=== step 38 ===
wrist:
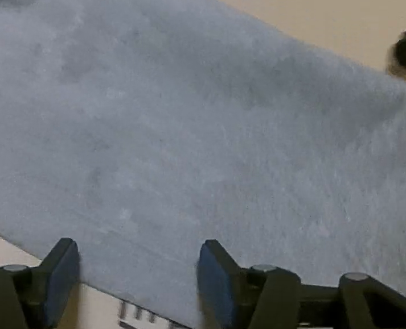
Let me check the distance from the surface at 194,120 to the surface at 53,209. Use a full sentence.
The distance of the surface at 194,120 from the surface at 53,209 is about 8.2 cm.

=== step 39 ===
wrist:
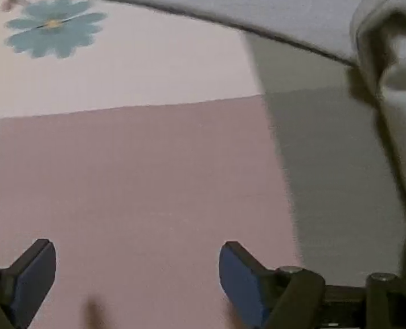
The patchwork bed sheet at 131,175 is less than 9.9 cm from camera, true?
No

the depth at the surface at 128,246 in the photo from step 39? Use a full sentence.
From where the picture was taken, the surface at 128,246 in the photo from step 39 is about 22.3 cm away.

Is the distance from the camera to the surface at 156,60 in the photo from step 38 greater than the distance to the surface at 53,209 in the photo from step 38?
Yes

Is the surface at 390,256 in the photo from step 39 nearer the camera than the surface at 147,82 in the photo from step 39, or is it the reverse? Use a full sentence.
Comparing the surface at 390,256 in the photo from step 39 with the surface at 147,82 in the photo from step 39, the nearer to the camera is the surface at 390,256 in the photo from step 39.

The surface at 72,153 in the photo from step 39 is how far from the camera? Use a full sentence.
The depth of the surface at 72,153 in the photo from step 39 is 24.7 cm.

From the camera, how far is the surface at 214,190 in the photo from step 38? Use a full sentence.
From the lens, the surface at 214,190 in the photo from step 38 is about 20.0 cm away.

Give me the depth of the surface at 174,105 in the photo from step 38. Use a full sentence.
The surface at 174,105 in the photo from step 38 lies at roughly 21.4 cm from the camera.

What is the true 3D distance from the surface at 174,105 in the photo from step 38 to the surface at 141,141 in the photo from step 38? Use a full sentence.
The surface at 174,105 in the photo from step 38 and the surface at 141,141 in the photo from step 38 sit about 2.7 cm from each other.

